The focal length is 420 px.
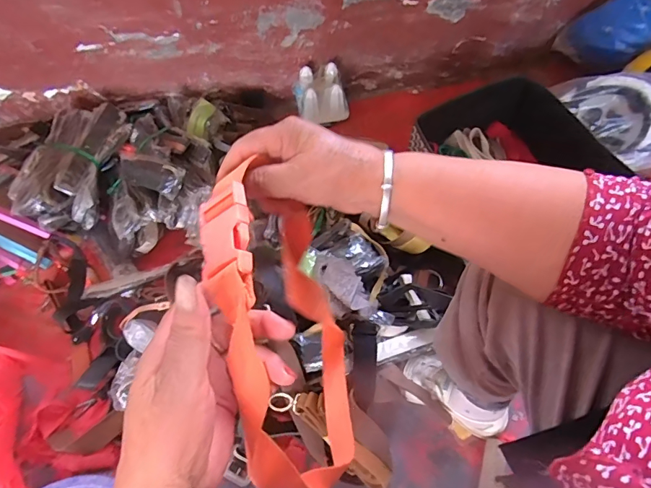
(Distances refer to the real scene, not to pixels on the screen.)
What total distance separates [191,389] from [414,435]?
23.92 inches

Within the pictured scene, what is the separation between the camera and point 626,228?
0.292 metres

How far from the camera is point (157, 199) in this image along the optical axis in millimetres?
861

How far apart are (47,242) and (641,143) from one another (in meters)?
1.198

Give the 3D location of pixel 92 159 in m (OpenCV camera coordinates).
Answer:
(-0.497, -0.181, 0.901)

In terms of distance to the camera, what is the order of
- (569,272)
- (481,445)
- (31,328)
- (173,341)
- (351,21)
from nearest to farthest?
(173,341)
(569,272)
(481,445)
(31,328)
(351,21)

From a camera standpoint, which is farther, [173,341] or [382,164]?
[382,164]

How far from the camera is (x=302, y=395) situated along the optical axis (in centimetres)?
64.0

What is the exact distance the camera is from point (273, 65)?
3.447ft

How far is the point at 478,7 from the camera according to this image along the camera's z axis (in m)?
1.013

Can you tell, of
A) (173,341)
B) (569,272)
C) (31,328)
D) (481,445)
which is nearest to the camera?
(173,341)

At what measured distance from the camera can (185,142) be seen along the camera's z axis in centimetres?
91.1

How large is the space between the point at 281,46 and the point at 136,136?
1.314ft

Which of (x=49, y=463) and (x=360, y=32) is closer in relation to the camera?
(x=49, y=463)

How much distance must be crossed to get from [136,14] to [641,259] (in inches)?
38.94

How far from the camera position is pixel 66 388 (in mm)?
779

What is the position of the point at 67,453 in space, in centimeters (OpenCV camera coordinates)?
(-43.9, 35.7, 71.8)

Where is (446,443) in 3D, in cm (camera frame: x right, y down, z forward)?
(20.7, 34.1, 72.2)

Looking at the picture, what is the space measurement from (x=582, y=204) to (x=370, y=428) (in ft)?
1.618

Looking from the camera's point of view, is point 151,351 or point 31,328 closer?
point 151,351

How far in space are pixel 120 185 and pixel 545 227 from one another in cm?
85.3

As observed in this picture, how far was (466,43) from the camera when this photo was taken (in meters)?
1.092

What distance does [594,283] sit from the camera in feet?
0.995
